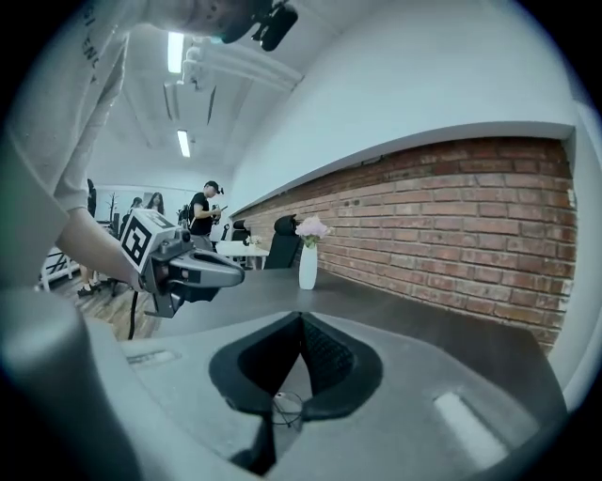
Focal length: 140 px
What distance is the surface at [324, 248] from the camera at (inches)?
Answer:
about 39.8 in
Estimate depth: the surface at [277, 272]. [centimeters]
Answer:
about 84.1 cm
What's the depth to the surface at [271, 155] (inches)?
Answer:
about 63.3 in
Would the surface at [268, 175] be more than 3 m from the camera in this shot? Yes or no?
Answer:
no
